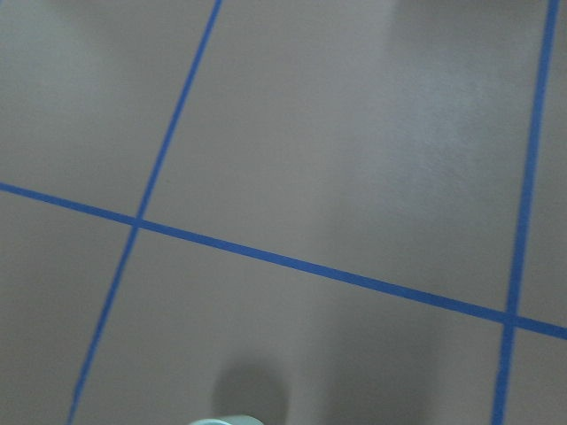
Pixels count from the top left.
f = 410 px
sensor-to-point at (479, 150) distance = 43 centimeters
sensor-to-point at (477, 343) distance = 38 centimeters
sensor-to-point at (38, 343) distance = 50 centimeters
